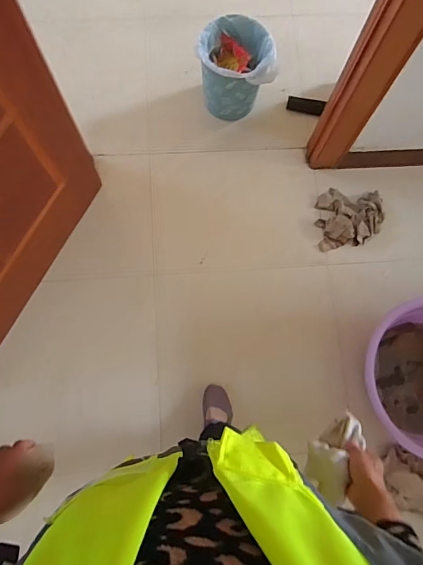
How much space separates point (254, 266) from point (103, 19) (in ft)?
4.19

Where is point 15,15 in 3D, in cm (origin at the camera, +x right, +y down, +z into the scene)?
(-36.7, -49.8, 76.5)

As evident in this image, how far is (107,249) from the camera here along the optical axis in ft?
4.66

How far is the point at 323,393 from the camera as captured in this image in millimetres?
1364

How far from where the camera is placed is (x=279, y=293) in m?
1.45

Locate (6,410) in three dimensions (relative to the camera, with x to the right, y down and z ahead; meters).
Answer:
(-0.646, 0.404, 1.290)

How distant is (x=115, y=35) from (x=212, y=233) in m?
1.01

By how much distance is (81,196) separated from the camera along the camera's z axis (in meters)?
1.35

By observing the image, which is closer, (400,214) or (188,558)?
(188,558)

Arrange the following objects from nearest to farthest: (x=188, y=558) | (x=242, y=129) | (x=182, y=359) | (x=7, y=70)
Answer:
(x=188, y=558)
(x=7, y=70)
(x=182, y=359)
(x=242, y=129)

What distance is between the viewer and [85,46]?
5.593 ft

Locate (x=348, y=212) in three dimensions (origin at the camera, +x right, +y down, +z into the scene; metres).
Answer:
(0.486, -0.249, 1.450)

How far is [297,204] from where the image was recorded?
1.47 m

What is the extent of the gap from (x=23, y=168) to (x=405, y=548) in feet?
3.42

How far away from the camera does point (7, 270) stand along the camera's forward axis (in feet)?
3.87

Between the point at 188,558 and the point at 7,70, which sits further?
the point at 7,70

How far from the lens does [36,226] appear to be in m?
1.20

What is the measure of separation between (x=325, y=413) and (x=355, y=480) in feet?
2.53

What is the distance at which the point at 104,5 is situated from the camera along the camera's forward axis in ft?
5.84

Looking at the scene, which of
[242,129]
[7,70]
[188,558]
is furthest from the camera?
[242,129]

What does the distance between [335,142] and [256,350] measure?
0.74 meters

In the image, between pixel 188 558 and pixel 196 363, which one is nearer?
pixel 188 558

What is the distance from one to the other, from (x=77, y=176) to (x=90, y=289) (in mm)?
376
